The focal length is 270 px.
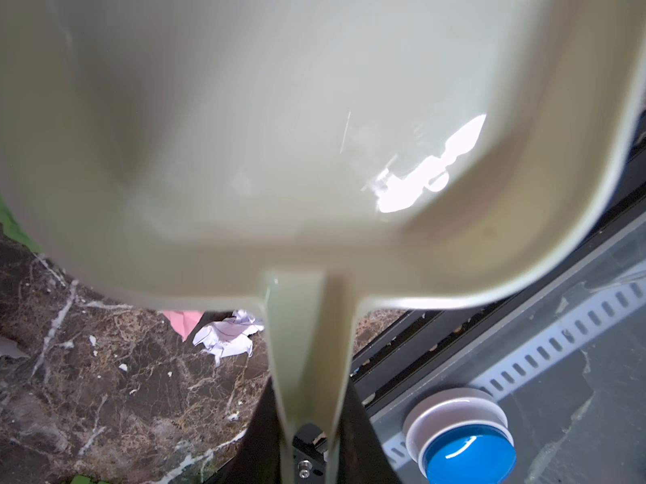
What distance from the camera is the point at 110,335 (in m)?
0.20

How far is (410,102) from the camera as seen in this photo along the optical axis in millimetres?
55

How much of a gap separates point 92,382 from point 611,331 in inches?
16.69

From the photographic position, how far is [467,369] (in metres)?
0.24

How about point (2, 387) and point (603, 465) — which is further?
point (603, 465)

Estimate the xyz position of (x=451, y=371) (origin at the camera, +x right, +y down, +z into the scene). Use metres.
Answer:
(0.107, 0.101, 0.236)

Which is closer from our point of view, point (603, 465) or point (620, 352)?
point (620, 352)

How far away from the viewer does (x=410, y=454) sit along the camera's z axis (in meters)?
0.25

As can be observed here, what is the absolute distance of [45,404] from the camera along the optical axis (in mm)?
226

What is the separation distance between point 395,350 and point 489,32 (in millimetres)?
215

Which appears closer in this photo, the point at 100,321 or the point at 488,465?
the point at 100,321

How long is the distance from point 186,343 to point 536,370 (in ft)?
0.95

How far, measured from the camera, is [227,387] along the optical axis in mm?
232

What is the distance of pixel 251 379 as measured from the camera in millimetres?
230

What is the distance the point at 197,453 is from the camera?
0.850ft

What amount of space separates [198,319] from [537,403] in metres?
0.30

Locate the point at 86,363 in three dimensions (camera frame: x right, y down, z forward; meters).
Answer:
(-0.192, 0.092, 0.212)

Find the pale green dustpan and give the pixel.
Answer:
(265, 146)
